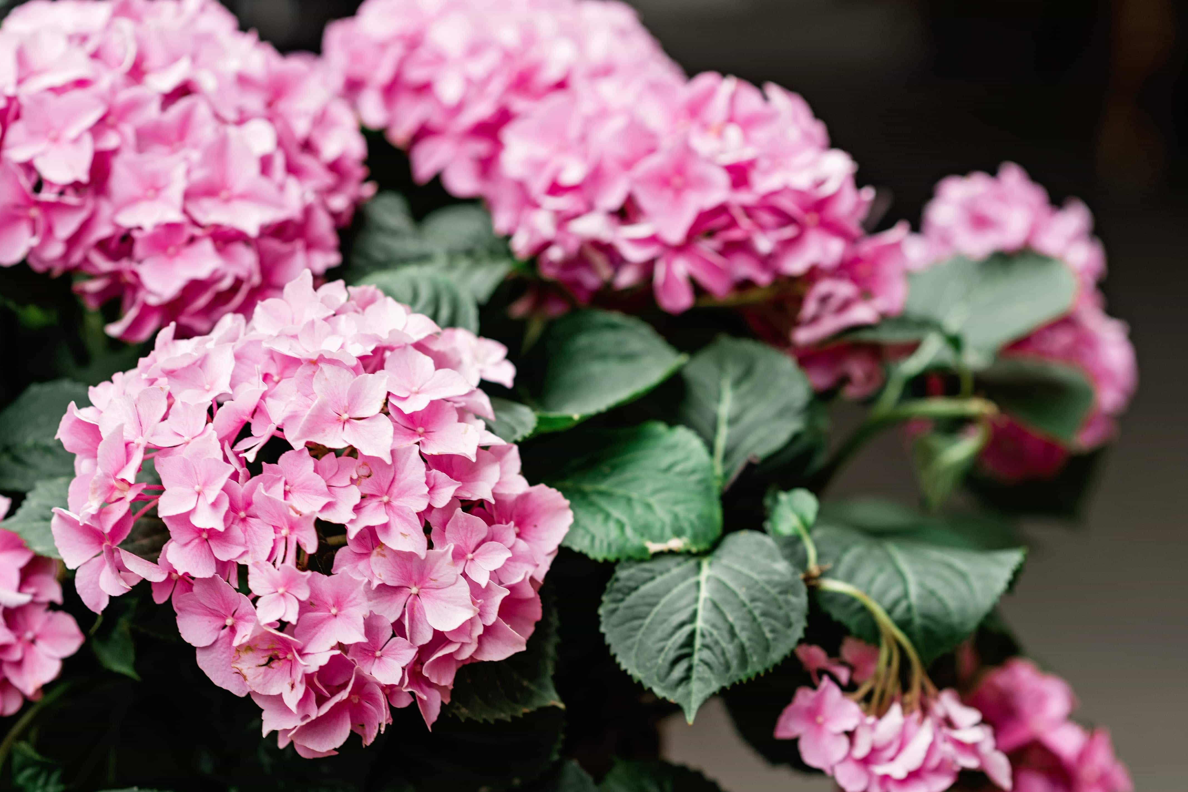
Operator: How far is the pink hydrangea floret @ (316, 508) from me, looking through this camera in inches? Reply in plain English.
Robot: About 15.3 inches from the camera.
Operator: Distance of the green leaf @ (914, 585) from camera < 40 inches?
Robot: yes
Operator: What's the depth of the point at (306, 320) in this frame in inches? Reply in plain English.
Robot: It's roughly 16.1 inches from the lens.
